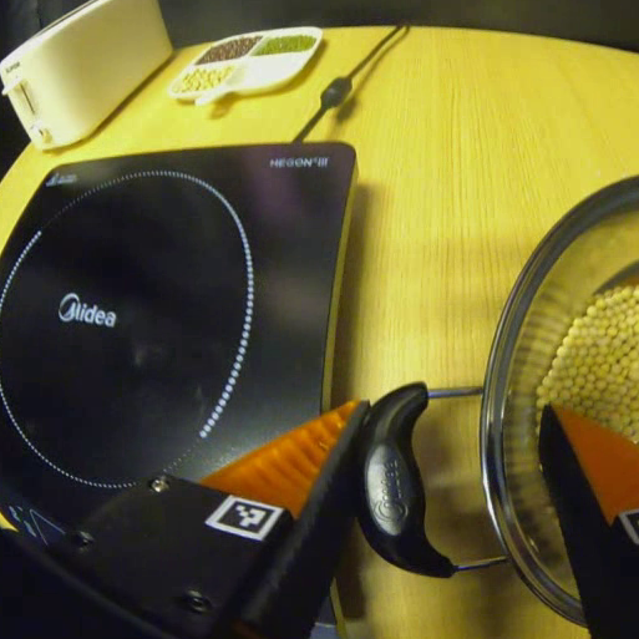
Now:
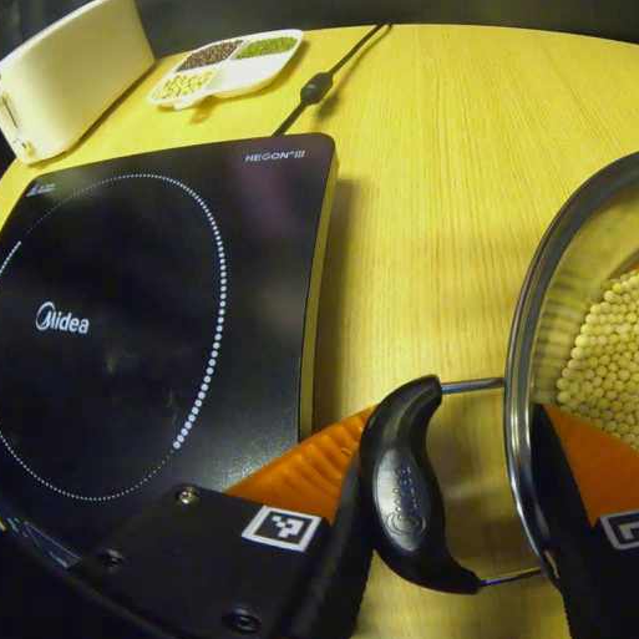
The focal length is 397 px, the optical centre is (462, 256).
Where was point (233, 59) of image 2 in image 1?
[253, 55]
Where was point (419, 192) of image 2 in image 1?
[432, 200]
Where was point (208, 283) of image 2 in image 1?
[231, 282]
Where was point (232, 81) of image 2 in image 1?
[252, 78]
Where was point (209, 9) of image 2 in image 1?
[229, 3]
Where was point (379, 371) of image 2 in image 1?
[389, 370]
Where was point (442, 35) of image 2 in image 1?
[459, 40]
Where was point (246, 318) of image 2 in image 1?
[268, 317]
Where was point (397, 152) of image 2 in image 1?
[413, 160]
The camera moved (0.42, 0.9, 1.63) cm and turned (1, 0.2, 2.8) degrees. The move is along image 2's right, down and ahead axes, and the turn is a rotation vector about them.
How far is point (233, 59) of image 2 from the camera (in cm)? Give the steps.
In image 1: (253, 55)
Lens distortion: too large to triangulate
Depth ≈ 32.4 cm
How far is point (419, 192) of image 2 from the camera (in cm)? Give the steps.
In image 1: (432, 200)
Lens distortion: too large to triangulate
Depth ≈ 23.9 cm
